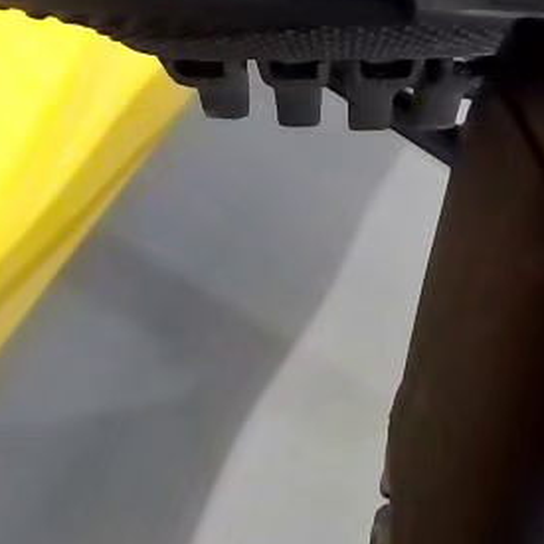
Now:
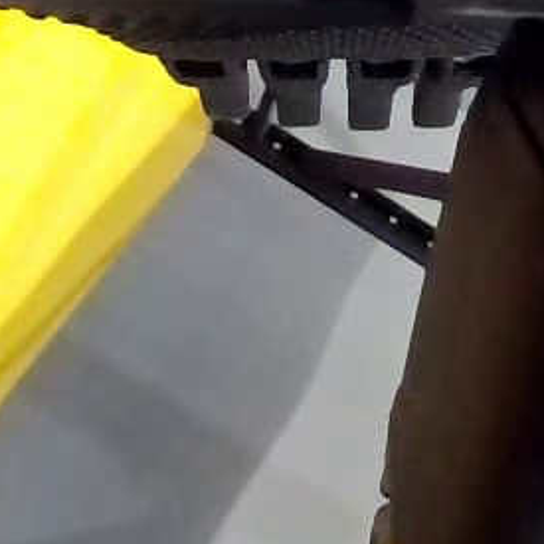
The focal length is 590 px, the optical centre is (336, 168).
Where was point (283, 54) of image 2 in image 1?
on the gripper
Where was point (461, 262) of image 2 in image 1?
on the gripper
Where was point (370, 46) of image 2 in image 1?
on the gripper
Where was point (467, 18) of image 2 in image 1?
on the gripper
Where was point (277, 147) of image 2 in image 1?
hidden
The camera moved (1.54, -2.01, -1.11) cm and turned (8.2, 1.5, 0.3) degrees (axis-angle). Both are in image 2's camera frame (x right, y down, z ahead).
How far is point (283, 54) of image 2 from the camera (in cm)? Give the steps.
In image 1: it moves with the camera, so can't triangulate
Depth by eye ≈ 8.0 cm
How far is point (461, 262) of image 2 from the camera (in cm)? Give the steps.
In image 1: it moves with the camera, so can't triangulate
Depth by eye ≈ 6.7 cm
